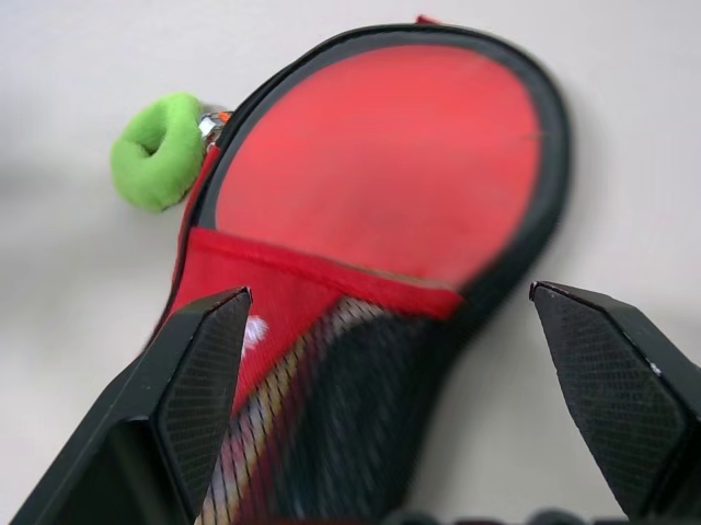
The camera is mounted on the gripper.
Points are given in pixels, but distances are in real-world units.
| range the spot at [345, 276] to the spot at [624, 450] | 9.6cm |
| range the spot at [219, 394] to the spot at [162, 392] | 2.1cm |
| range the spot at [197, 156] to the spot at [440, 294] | 16.1cm |
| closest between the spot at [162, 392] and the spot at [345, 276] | The spot at [162, 392] |
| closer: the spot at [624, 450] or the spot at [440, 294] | The spot at [624, 450] |
